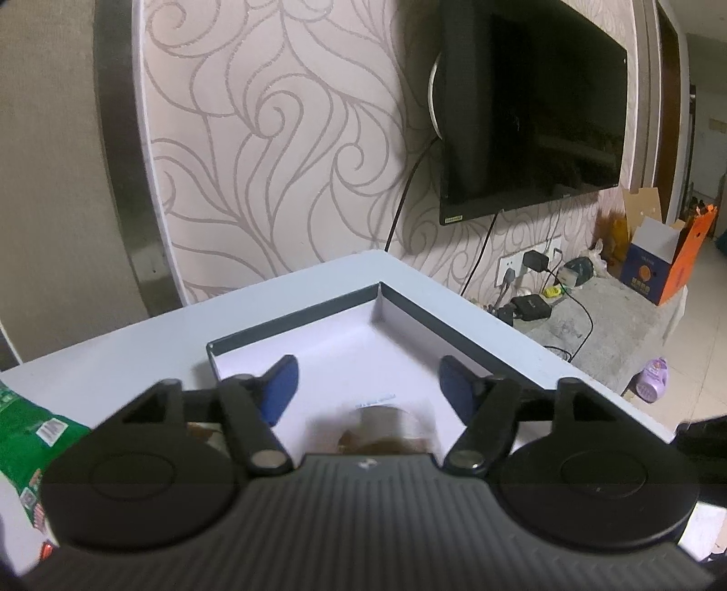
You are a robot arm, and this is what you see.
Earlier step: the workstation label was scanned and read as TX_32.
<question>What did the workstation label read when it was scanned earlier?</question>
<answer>The workstation label read TX_32.</answer>
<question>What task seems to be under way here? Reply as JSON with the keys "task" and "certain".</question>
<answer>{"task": "unclear; the gripper is held over a white table and is not plainly holding anything", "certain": false}</answer>
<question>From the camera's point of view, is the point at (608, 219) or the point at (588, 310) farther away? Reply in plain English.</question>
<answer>It's the point at (608, 219).</answer>
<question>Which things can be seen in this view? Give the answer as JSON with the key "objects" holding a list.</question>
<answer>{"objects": ["black gripper", "white table with a dark-edged recess", "green package", "wall-mounted TV", "swirl-patterned wall", "power outlets", "black plugs and cables", "open orange and dark blue box", "purple bottle-like item", "stone-like ledge", "tiled floor"]}</answer>
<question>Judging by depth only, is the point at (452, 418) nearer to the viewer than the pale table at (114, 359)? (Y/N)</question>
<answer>Y</answer>
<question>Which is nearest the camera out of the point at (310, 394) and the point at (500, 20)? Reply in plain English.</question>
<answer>The point at (310, 394), by the look of it.</answer>
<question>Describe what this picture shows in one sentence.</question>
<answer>A black two-sided gripper reaches over a white table with a dark-edged recessed section, in a room with a swirl-patterned wall, a wall-mounted TV and an open cardboard box on a ledge.</answer>
